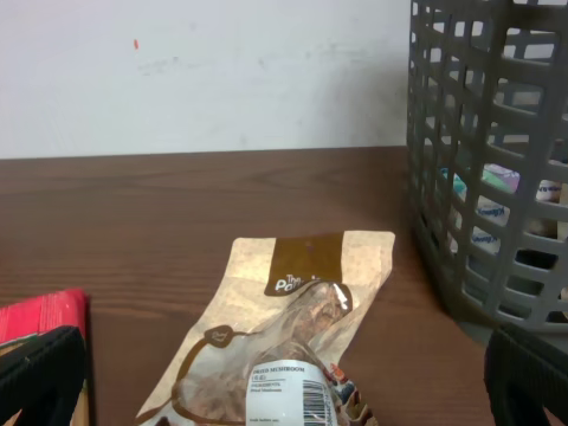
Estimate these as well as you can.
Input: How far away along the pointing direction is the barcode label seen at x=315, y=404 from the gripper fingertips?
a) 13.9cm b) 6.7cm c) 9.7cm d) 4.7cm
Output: b) 6.7cm
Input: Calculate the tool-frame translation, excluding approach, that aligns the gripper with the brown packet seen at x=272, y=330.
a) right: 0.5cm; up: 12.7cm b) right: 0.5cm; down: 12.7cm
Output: b) right: 0.5cm; down: 12.7cm
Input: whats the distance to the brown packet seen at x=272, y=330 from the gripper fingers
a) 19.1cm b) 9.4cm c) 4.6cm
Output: a) 19.1cm
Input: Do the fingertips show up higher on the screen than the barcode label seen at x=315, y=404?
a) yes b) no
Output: a) yes
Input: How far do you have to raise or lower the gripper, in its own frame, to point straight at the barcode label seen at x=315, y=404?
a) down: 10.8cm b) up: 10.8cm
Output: a) down: 10.8cm
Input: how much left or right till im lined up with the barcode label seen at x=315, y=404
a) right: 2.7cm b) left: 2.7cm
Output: a) right: 2.7cm
